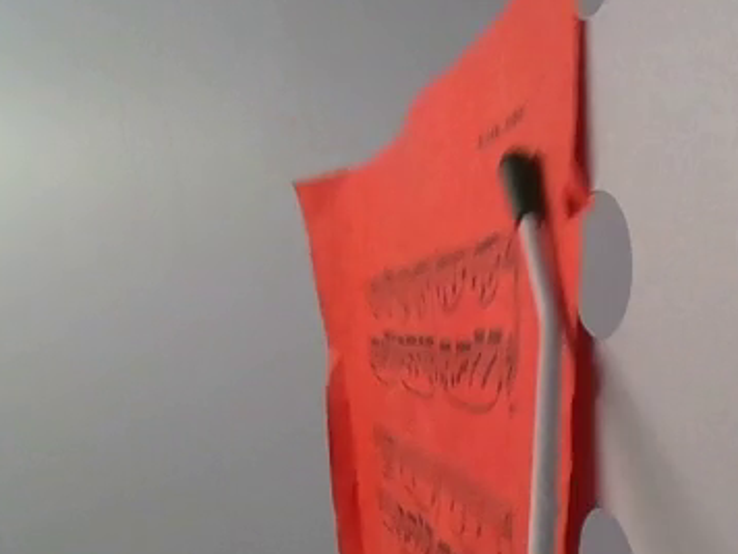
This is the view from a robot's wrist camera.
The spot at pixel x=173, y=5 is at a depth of 680 millimetres.
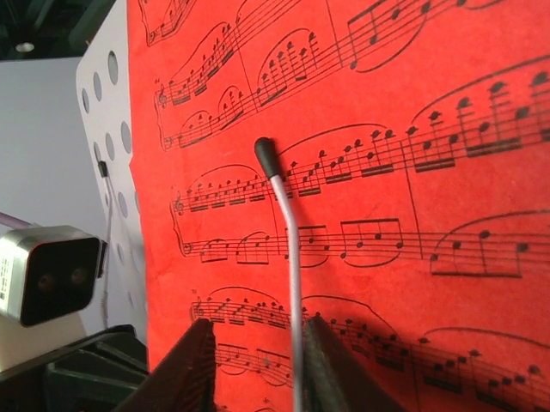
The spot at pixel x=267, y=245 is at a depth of 124 millimetres.
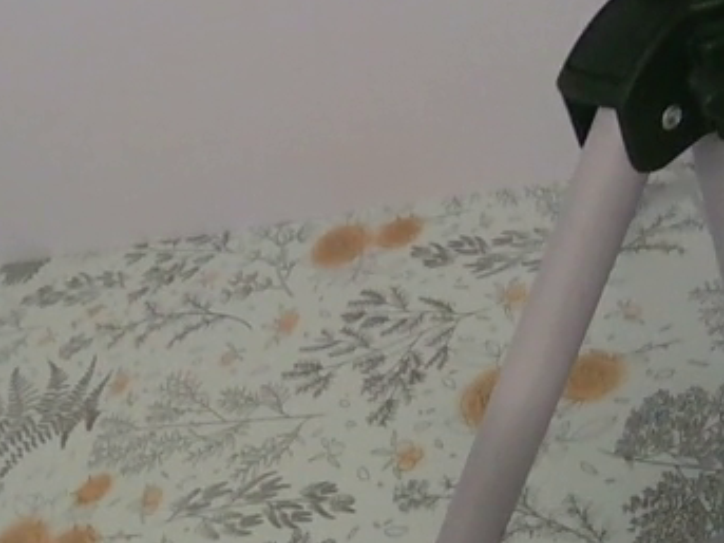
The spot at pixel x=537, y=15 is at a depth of 469 millimetres.
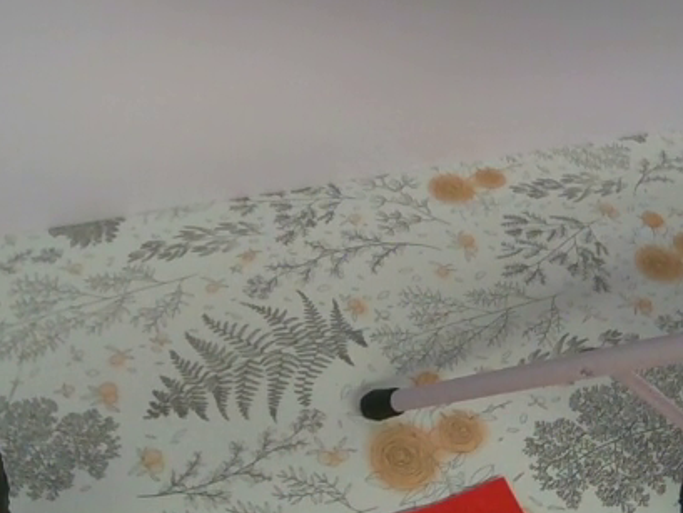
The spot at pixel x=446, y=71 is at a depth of 586 millimetres.
